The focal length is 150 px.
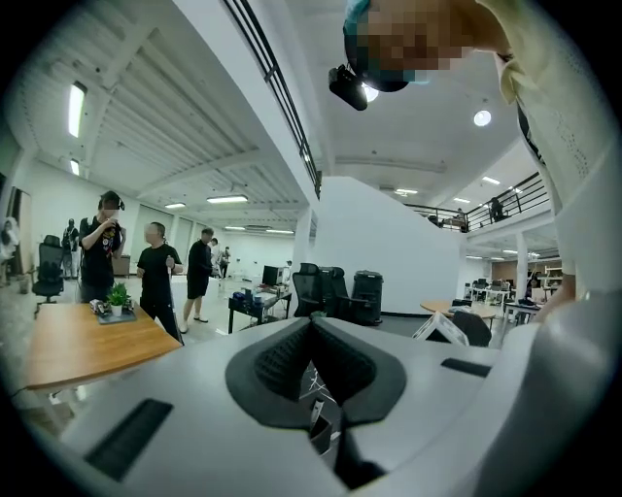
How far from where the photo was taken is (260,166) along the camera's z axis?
241.3 centimetres

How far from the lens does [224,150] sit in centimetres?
200.8

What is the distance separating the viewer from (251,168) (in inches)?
97.87

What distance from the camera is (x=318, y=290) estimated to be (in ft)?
7.51

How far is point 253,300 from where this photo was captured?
181.4 centimetres

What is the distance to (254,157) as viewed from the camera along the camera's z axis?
2068 millimetres

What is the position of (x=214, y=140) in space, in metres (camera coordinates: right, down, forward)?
(-1.503, -1.658, 1.718)

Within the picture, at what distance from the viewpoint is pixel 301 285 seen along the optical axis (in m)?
2.17

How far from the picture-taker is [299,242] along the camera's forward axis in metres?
3.40

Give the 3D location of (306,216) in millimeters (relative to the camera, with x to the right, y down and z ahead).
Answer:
(-125, -731, 3462)

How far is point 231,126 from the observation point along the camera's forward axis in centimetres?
147.6

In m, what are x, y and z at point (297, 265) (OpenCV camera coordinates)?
(-0.318, 0.414, 3.316)
